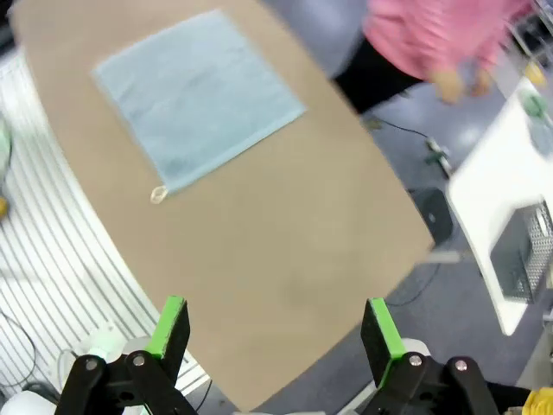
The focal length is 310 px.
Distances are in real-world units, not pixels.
Distance (point (x=162, y=133), point (x=189, y=196)) = 13.6 cm.
camera range to point (x=337, y=191) = 65.6 cm.
viewer distance to point (x=162, y=133) = 55.7 cm.
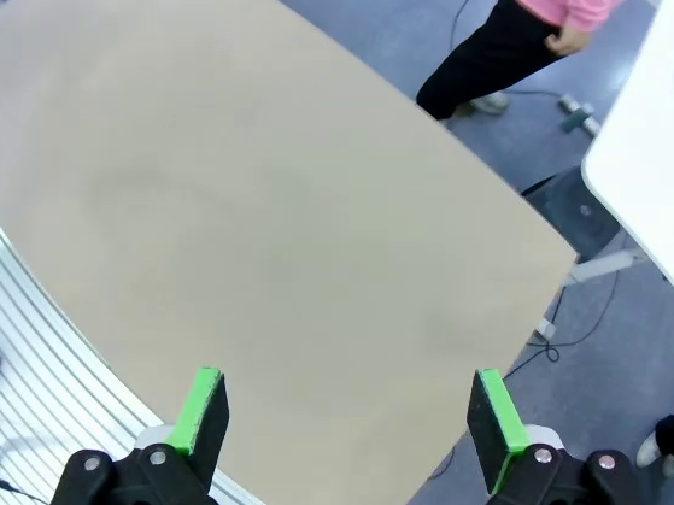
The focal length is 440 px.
Distance (point (x=183, y=360), point (x=92, y=283)) = 17.2 cm.
camera range to point (x=170, y=165) = 59.8 cm.
viewer distance to point (x=92, y=283) = 54.8 cm.
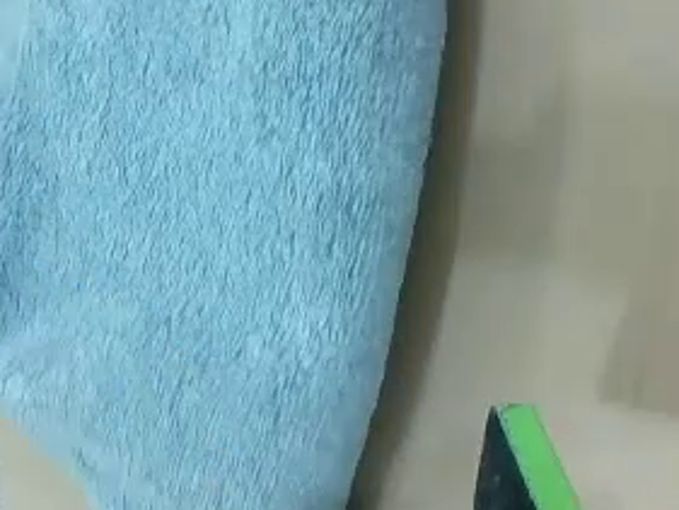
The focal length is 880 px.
Distance (point (x=453, y=424), point (x=646, y=238)) = 6.1 cm.
camera range to point (x=455, y=465) = 19.5 cm.
viewer distance to point (x=56, y=477) = 29.5 cm.
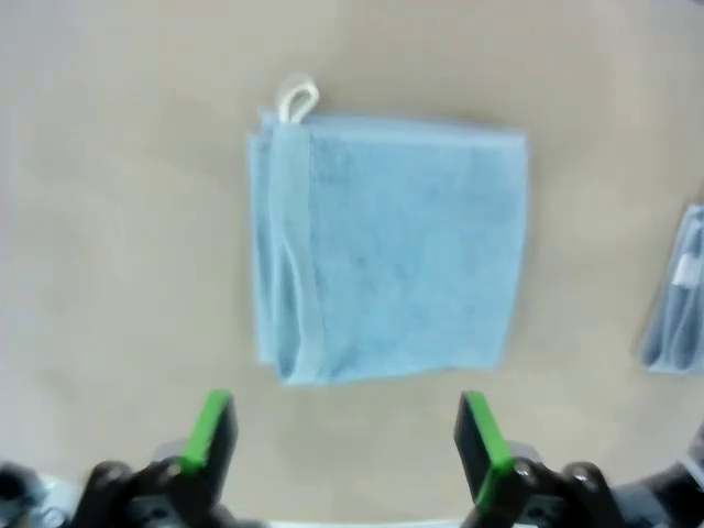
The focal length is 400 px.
Distance (point (x=573, y=279), point (x=649, y=331)) = 13.0 cm.
camera range to point (x=51, y=331) = 28.4 cm.
viewer distance to point (x=78, y=425) = 32.8 cm.
